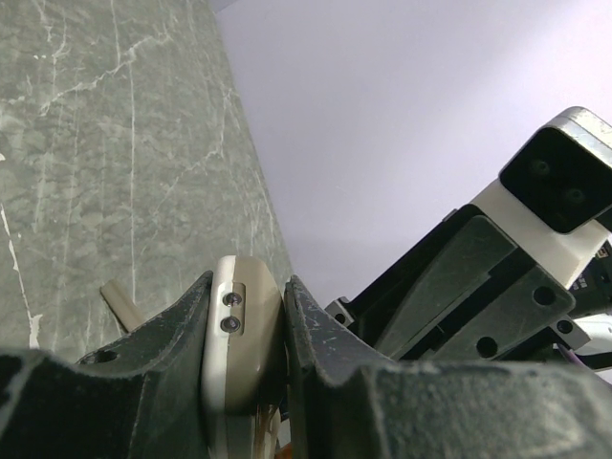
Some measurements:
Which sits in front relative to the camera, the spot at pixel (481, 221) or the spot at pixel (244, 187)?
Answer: spot at pixel (481, 221)
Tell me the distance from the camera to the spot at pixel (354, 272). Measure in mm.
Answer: 849
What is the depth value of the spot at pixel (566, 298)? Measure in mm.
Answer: 176
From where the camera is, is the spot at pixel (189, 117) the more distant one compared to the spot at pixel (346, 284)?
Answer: nope
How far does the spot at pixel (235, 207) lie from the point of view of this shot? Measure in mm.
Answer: 670
